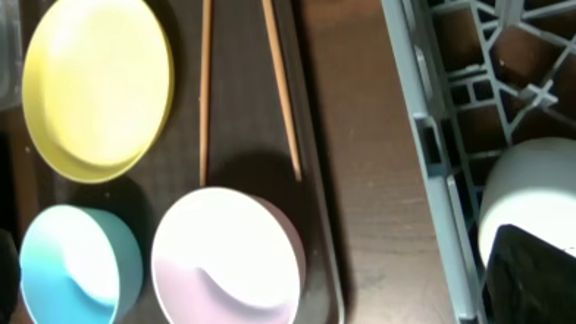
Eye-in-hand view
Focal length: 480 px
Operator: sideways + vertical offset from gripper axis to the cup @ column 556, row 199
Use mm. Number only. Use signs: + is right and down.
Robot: [130, 51]
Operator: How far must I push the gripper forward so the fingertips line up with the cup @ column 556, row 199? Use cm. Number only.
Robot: 9.1
